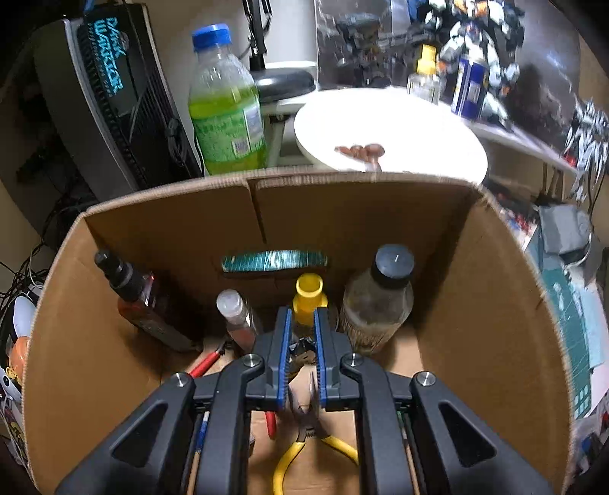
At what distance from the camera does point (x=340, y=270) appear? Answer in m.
0.167 metres or so.
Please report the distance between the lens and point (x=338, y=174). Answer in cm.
10.9 centimetres from the camera.
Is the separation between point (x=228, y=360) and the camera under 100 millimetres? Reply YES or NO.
NO
